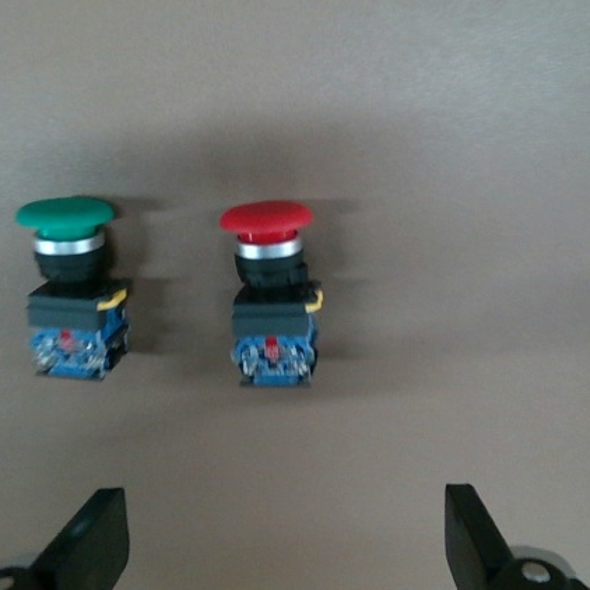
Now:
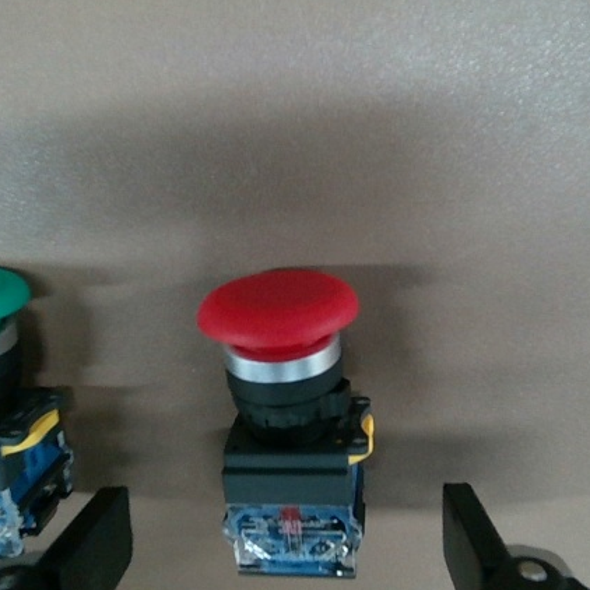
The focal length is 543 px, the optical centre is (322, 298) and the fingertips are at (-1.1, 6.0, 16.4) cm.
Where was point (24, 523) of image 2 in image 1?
[105, 358]
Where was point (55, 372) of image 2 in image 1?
[121, 269]
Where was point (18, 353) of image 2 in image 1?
[104, 251]
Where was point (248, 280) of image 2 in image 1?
[247, 204]
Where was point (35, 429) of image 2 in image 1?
[115, 296]
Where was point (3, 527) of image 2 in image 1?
[94, 357]
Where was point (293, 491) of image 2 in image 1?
[273, 327]
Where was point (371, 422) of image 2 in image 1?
[321, 293]
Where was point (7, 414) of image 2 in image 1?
[97, 289]
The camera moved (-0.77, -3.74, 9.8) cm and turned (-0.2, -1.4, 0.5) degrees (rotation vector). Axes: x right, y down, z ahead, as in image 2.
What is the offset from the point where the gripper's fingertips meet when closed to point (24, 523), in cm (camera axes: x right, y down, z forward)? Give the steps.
Same point in image 1: (105, 358)
Lens distortion: small
Without the rotation = (105, 358) rotated by (0.2, 1.4, -0.5) degrees = (121, 357)
Disparity in y = 357 - 523 = -166 px
Pixels from centre = 357 - 298 = 59 px
Depth = (focal length * move down - pixels from centre * move ahead) / disparity = (543 * (-3.74) - 59 * 9.8) / (-166) = (-2030.82 - 578.2) / (-166) = -2609.02 / (-166) = 15.7 cm
Right of the camera = (x - centre x) * depth / focal length = (24 - 322) * 15.7 / 543 = -8.6 cm
Down from the camera = (y - centre y) * depth / focal length = (523 - 298) * 15.7 / 543 = 6.5 cm
From the fingertips = (right, down, depth) - fingertips = (-8.6, 6.5, 15.7) - (-1.1, 6.0, 16.4) = (-7.5, 0.5, -0.7) cm
Would the fingertips close on that exact spot? no
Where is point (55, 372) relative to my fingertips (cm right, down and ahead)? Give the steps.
Same point in image 1: (121, 269)
Lens distortion: small
Without the rotation = (121, 269) rotated by (0.2, 1.4, -0.5) degrees = (136, 269)
Disparity in y = 269 - 372 = -103 px
Pixels from centre = 269 - 298 = -29 px
Depth = (focal length * move down - pixels from centre * move ahead) / disparity = (543 * (-3.74) - (-29) * 9.8) / (-103) = (-2030.82 - (-284.2)) / (-103) = -1746.62 / (-103) = 17.0 cm
Right of the camera = (x - centre x) * depth / focal length = (55 - 322) * 17.0 / 543 = -8.4 cm
Down from the camera = (y - centre y) * depth / focal length = (372 - 298) * 17.0 / 543 = 2.3 cm
From the fingertips = (right, down, depth) - fingertips = (-8.4, 2.3, 17.0) - (-1.1, 6.0, 16.4) = (-7.3, -3.7, 0.6) cm
Would the fingertips close on that exact spot? no
